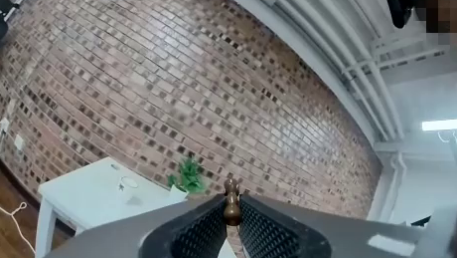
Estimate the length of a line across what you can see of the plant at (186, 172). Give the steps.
True size ≈ 20.2 cm
Opposite edges: (186, 158), (186, 191)
Apparent size = 191 - 158 = 33 px
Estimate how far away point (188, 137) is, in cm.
99.3
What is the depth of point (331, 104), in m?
1.547
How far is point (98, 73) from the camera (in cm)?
79.0
